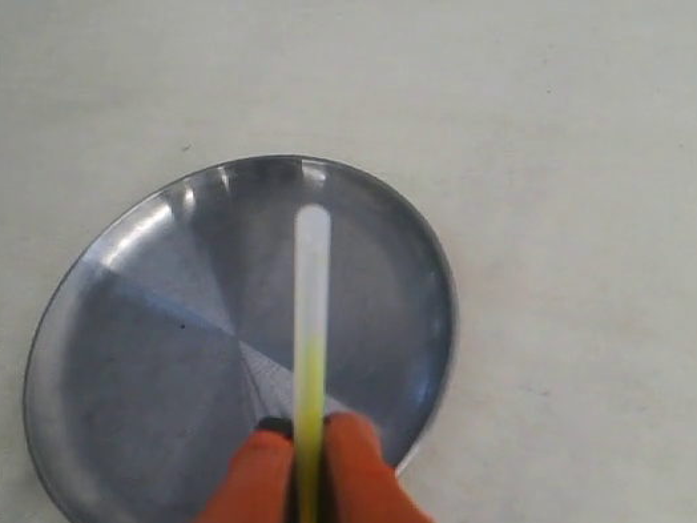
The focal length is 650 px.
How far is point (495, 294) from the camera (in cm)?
35.9
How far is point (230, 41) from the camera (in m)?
0.54
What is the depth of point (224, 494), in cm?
8.8
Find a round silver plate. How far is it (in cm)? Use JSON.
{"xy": [160, 358], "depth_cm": 39.6}
